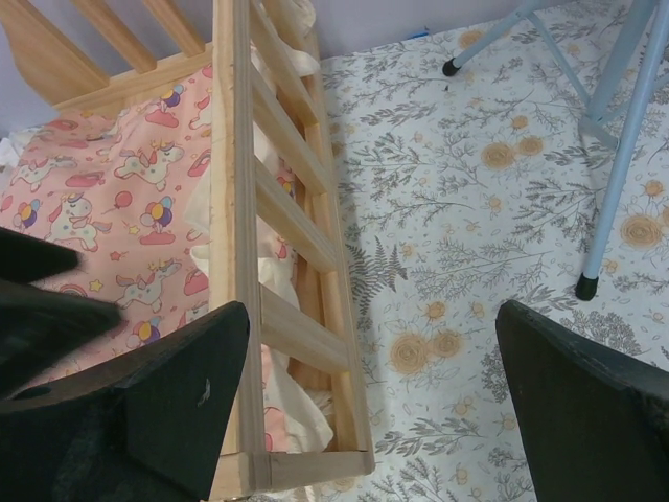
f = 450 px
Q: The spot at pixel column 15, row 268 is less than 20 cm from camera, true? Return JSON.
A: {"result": false}
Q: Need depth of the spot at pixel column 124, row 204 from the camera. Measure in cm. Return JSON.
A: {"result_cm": 44.3}
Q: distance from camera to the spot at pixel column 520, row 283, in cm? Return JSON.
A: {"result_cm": 47.4}
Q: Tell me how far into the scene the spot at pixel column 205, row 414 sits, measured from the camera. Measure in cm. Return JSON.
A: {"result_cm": 11.5}
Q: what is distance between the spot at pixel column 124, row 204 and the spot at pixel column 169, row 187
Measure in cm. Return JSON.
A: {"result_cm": 4.3}
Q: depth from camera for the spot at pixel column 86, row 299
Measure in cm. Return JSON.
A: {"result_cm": 23.5}
